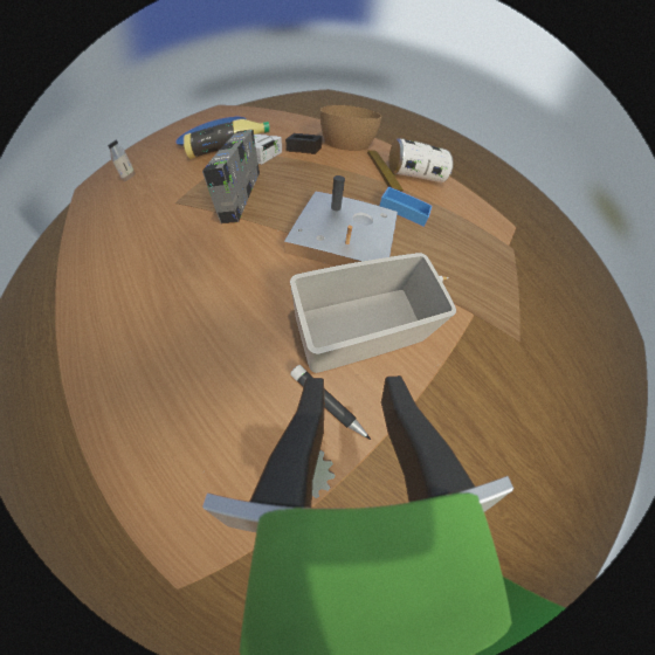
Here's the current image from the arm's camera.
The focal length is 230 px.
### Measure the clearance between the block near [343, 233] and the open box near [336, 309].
16 millimeters

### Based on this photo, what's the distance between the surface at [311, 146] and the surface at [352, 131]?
90 millimeters

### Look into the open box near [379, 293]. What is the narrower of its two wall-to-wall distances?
59 millimeters

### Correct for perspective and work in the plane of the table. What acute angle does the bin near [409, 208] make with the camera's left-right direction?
26°

